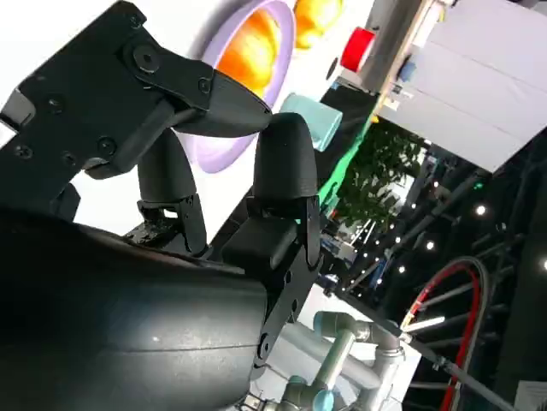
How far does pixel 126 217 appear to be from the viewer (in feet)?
1.08

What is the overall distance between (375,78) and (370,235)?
3534 mm

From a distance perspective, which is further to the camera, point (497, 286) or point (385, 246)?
point (385, 246)

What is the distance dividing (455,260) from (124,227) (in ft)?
16.20

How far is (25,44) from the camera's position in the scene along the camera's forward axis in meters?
0.16

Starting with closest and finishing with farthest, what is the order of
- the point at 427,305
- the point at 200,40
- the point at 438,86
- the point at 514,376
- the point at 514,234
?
1. the point at 200,40
2. the point at 438,86
3. the point at 514,376
4. the point at 514,234
5. the point at 427,305

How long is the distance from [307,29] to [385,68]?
5.869 feet

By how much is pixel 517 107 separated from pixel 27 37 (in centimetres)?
252.0

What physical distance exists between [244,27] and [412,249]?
5227 millimetres

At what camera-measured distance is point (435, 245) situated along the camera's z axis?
4.90 metres

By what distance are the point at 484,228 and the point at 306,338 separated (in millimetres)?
3761

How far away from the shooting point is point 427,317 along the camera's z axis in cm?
483.9

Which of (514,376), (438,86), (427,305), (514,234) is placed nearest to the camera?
(438,86)

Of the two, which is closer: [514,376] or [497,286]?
[514,376]

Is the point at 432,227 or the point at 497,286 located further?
the point at 432,227

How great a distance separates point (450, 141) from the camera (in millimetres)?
2414

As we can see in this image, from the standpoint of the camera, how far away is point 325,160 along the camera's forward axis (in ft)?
3.52

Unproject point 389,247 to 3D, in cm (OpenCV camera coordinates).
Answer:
(176.9, 59.7, 512.4)

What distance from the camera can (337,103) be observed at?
1.20 m

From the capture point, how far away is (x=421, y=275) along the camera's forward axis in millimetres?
4938

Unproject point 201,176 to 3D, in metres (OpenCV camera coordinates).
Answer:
(-0.094, -0.042, 0.437)

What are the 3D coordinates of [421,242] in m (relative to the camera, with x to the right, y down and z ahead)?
(2.202, 0.503, 4.966)

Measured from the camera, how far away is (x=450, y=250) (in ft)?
15.14
